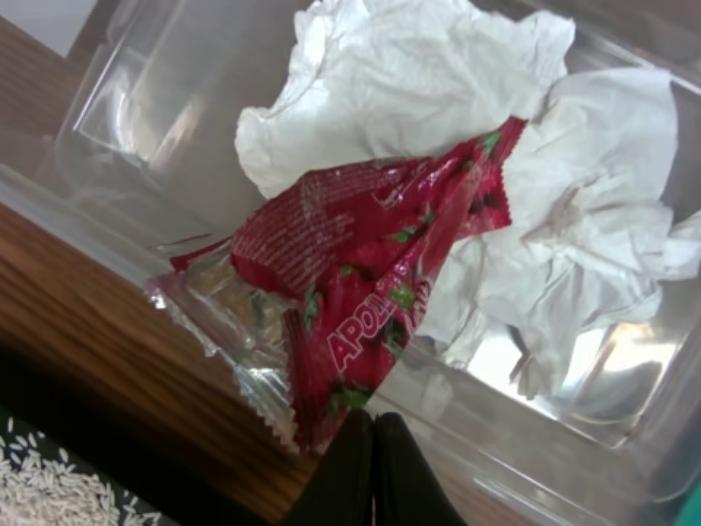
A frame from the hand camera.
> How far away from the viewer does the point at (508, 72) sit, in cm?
The point at (508, 72) sits about 19.0 cm away.
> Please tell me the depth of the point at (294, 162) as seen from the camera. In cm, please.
The camera is 19.8 cm from the point at (294, 162).
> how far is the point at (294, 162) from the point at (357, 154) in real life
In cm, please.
Around 2.6 cm.
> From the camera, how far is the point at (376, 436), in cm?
It's roughly 8.0 cm from the lens.
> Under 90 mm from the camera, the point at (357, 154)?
no
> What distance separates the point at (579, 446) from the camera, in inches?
The depth is 8.2 in.
